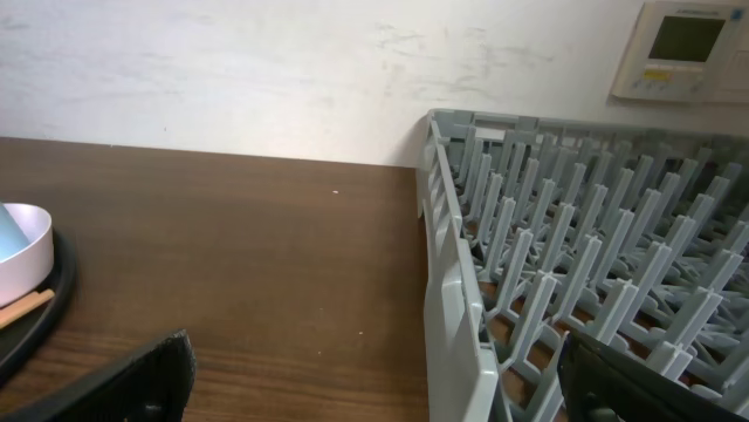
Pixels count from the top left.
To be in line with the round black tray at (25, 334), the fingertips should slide 0.27 m to the left.
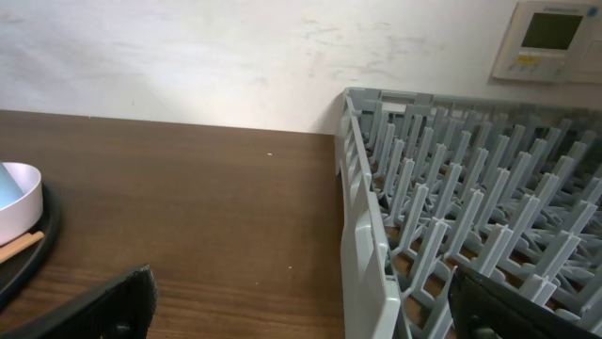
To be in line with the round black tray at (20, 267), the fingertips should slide 0.27 m to the left.
